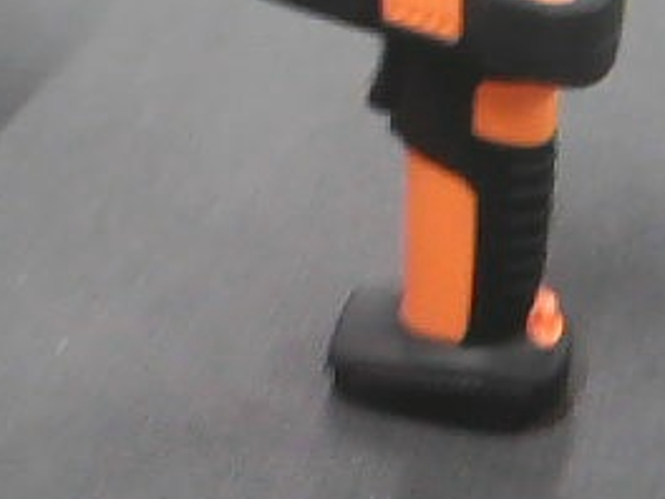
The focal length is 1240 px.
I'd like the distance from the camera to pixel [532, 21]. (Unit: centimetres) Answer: 30.6 centimetres
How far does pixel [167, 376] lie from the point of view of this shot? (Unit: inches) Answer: 17.0 inches
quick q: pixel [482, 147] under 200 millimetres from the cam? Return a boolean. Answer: False
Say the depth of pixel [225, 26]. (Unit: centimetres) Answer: 63.2 centimetres
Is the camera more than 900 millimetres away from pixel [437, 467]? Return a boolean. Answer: False
